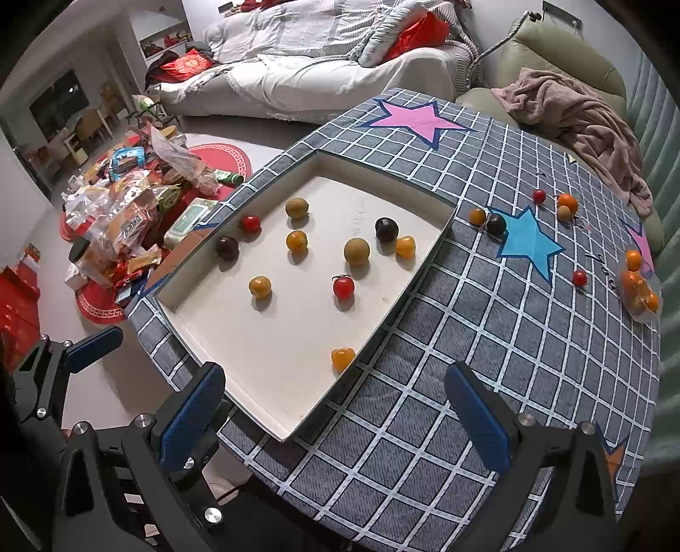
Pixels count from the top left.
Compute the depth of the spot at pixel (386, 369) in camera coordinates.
Around 8.5 inches
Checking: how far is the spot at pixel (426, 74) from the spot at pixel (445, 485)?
Around 41.8 inches
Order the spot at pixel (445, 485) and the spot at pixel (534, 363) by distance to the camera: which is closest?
The spot at pixel (445, 485)
